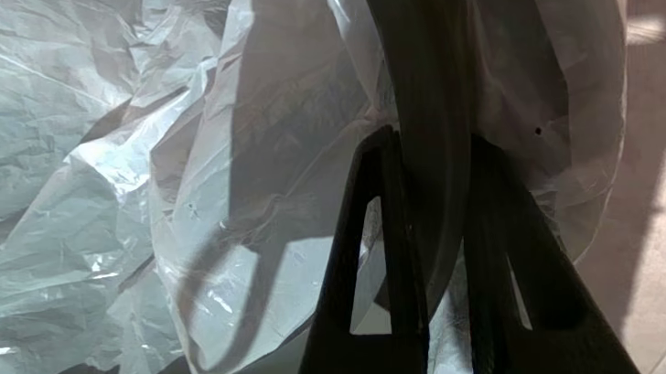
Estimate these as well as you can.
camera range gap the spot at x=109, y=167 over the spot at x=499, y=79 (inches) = 3.8
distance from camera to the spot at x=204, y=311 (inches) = 6.4
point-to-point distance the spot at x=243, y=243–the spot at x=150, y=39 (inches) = 3.9
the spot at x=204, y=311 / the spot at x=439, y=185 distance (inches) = 3.3
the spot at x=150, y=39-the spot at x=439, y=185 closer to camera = spot at x=439, y=185
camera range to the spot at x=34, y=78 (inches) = 7.8
